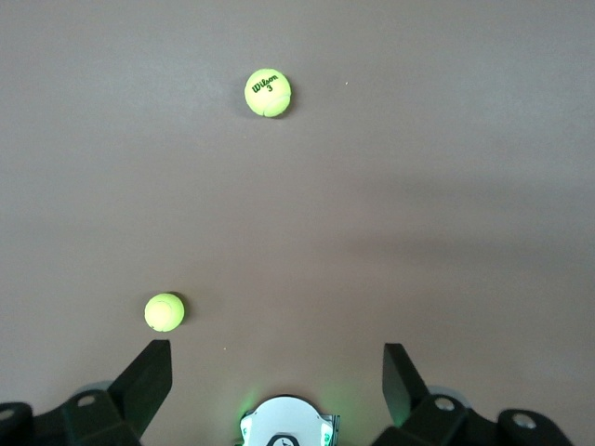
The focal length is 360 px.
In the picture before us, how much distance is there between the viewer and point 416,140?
1.925ft

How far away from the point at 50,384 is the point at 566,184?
3.446 ft

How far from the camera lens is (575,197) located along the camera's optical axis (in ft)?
1.976

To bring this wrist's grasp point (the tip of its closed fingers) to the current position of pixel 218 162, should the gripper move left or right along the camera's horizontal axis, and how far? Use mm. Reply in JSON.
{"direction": "left", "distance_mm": 129}

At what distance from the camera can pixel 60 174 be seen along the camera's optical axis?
0.622 meters

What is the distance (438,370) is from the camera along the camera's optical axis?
0.698 metres

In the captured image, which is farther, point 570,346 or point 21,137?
point 570,346

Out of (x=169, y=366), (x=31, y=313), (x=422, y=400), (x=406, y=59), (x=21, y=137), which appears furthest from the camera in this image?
(x=31, y=313)

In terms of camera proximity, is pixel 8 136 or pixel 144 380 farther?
pixel 8 136

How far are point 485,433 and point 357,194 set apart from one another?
528mm

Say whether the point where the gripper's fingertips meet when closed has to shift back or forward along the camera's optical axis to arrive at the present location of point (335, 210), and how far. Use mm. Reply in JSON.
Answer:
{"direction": "forward", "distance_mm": 458}

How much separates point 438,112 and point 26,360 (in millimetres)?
913

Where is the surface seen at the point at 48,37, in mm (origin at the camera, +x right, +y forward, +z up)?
(-397, 565, 299)

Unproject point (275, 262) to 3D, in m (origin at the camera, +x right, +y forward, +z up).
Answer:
(-0.045, 0.651, -0.064)

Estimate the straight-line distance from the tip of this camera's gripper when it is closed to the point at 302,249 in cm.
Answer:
47.9

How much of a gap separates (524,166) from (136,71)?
2.142ft

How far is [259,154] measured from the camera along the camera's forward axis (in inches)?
23.70

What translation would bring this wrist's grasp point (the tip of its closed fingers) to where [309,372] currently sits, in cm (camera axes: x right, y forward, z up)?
(2.8, 54.5, -22.4)

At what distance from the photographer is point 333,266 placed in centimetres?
64.9

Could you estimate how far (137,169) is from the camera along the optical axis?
61.5 centimetres

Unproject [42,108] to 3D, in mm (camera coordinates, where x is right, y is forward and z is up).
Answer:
(-429, 593, 197)

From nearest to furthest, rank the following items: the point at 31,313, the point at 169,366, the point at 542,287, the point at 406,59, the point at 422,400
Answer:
the point at 422,400 → the point at 169,366 → the point at 406,59 → the point at 542,287 → the point at 31,313

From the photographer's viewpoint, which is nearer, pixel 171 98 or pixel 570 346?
pixel 171 98

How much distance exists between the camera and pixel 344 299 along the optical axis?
66.6cm

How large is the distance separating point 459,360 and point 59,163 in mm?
814

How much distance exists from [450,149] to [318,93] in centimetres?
23.4

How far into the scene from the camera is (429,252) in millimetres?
636
